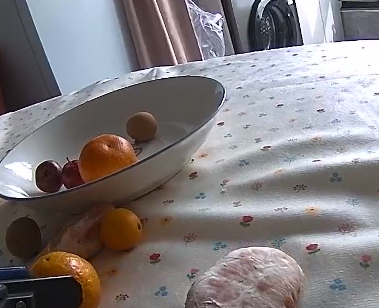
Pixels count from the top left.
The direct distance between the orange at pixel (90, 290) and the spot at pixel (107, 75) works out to 1.182m.
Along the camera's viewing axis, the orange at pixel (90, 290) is 0.195m out.
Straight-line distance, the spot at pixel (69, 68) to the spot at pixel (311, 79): 0.933m.
